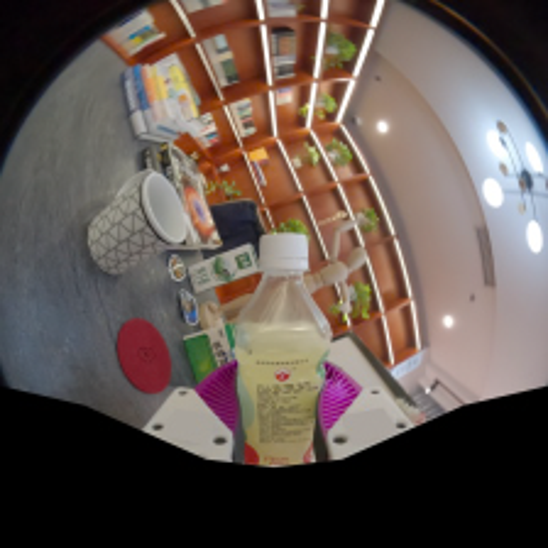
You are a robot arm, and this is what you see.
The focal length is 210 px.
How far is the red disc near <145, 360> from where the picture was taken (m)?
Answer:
0.188 m
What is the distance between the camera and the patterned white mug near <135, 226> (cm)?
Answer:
15.0 cm
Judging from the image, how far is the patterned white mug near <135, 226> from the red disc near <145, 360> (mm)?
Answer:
143 mm
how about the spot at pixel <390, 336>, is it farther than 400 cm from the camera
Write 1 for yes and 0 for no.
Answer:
0
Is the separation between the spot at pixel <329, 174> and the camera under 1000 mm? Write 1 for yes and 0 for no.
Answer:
0
